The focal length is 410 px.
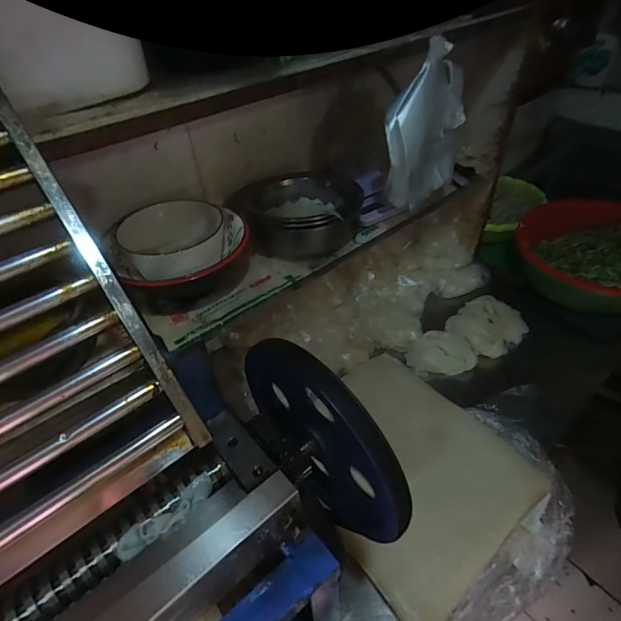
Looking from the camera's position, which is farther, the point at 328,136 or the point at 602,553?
the point at 602,553

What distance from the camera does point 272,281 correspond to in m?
0.64

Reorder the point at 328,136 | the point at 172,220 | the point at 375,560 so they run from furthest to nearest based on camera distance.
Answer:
the point at 328,136, the point at 172,220, the point at 375,560

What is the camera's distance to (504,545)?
0.59 m

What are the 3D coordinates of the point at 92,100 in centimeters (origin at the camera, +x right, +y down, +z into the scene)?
(-21.2, -20.4, 39.5)

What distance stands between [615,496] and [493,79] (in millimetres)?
1298

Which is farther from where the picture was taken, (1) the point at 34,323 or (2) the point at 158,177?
(2) the point at 158,177

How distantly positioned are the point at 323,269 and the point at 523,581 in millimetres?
538

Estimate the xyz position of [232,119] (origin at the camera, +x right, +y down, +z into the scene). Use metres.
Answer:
(-0.128, -0.314, 0.666)

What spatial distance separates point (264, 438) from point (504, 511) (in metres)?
0.44

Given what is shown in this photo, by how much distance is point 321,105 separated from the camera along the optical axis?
78.6 cm

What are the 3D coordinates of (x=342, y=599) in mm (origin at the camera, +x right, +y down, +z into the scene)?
(43, 388, 545)

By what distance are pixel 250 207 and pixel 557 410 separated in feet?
4.13

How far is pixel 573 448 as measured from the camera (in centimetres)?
135.7

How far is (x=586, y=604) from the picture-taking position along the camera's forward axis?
1143mm

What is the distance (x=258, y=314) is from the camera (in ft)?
2.74

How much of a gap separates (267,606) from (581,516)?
1.53m

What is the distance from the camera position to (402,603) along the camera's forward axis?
1.736ft

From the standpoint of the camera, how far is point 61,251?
0.32 metres

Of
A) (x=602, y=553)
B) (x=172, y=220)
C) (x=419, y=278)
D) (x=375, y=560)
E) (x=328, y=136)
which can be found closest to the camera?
(x=375, y=560)

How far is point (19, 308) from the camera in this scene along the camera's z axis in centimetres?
30.4

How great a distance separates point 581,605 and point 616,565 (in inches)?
12.76
